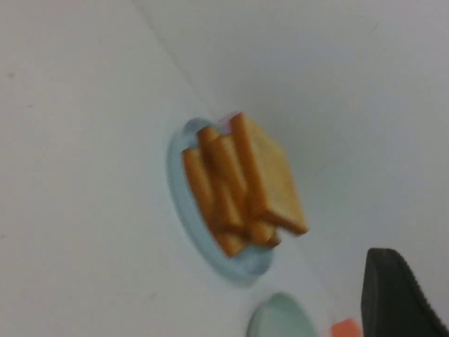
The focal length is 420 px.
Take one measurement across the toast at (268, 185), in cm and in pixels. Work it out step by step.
Actual span ≈ 12.9 cm
Opposite edges: (248, 117), (280, 226)
Span in the image = √((280 - 248)² + (226 - 117)²) = 114 px
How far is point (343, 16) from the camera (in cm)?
52.1
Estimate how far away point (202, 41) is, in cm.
55.3
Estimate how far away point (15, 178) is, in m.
0.260
